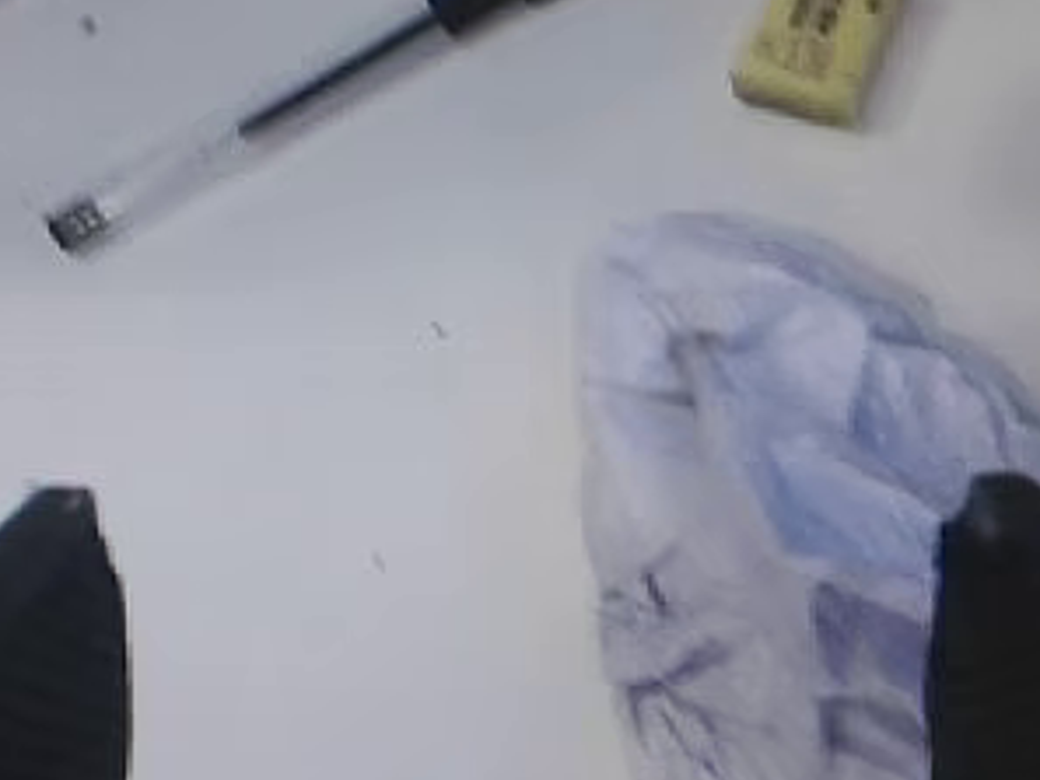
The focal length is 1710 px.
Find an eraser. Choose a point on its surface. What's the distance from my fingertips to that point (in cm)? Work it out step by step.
Where the fingertips would meet: at (516, 531), depth ~ 12.1 cm
Eraser: at (810, 61), depth ~ 29.8 cm
Ahead = object depth - fingertip depth = 29.8 - 12.1 = 17.7 cm
Right of the fingertips ~ 4.9 cm
Down from the fingertips ~ -4.5 cm
Distance = sqrt(ahead**2 + right**2 + down**2) = sqrt(17.7**2 + 4.9**2 + (-4.5)**2) = 18.9 cm
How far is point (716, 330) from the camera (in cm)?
25.2
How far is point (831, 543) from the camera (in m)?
0.212
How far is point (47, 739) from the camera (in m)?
0.102
